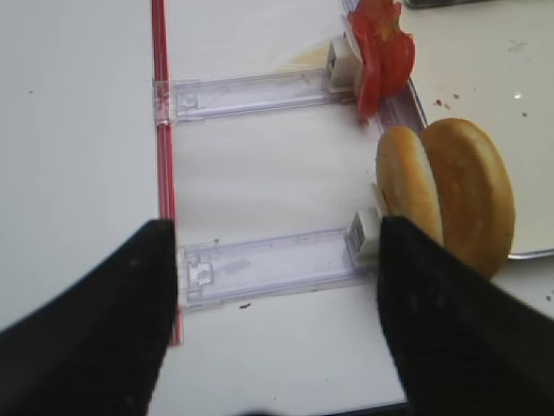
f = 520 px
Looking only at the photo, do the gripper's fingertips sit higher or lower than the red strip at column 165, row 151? Lower
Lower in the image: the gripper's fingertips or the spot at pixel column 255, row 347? The spot at pixel column 255, row 347
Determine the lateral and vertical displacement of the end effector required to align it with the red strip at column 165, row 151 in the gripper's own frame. Left: 79 millimeters, down: 80 millimeters
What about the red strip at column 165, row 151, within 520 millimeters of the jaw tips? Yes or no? Yes
